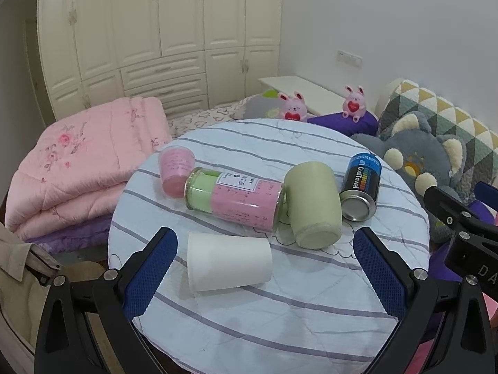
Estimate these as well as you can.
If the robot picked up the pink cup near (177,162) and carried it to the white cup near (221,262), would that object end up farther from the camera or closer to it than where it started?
closer
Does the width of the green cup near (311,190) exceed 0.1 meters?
nope
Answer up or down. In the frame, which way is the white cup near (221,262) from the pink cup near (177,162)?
down
